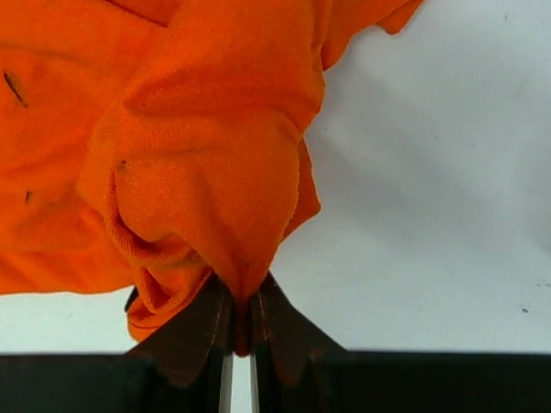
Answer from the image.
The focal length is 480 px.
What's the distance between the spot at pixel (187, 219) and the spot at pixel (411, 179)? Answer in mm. 121
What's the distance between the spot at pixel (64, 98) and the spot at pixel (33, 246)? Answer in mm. 67
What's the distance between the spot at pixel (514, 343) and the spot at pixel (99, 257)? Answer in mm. 215
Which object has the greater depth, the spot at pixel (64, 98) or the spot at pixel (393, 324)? spot at pixel (393, 324)
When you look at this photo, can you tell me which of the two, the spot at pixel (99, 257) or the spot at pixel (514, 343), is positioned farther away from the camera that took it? spot at pixel (514, 343)
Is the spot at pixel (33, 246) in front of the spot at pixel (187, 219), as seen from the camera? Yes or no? no
